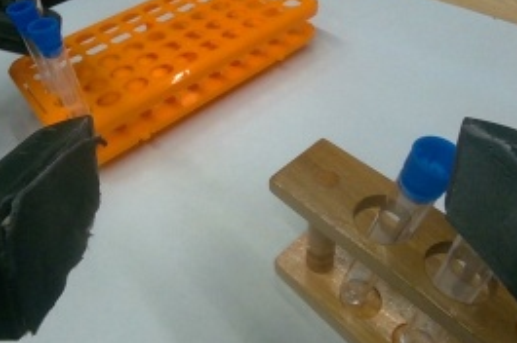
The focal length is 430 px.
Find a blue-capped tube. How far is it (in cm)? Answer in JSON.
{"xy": [59, 78], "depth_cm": 26.0}
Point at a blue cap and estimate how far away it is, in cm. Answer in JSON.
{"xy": [430, 160], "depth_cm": 13.3}
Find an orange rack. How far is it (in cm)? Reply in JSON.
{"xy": [170, 53], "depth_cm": 33.7}
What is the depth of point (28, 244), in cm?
6.6
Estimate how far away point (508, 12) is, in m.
0.439
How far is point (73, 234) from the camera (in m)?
0.081
